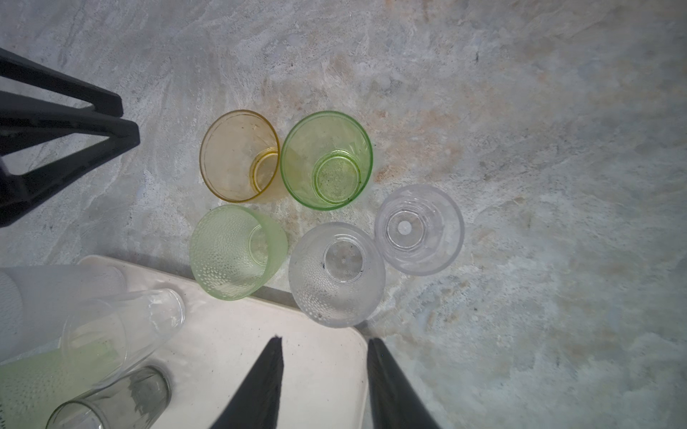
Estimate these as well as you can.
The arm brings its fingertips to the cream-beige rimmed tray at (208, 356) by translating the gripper 13.3 centimetres left, 17.7 centimetres down and 12.0 centimetres forward.
